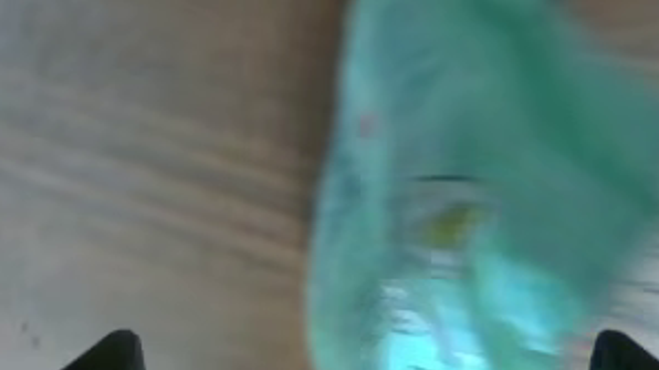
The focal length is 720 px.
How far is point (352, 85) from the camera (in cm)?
14.8
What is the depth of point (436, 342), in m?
0.161
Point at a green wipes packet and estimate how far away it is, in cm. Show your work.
Position in the image: (505, 142)
Endpoints: (332, 135), (655, 220)
Apparent size = sqrt((655 - 332)^2 + (220 - 135)^2) = 334 px
Physical size: about 6.8 cm
Distance = focal length * physical size / apparent size = 720 * 6.8 / 334 = 14.7 cm
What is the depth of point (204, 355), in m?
0.207
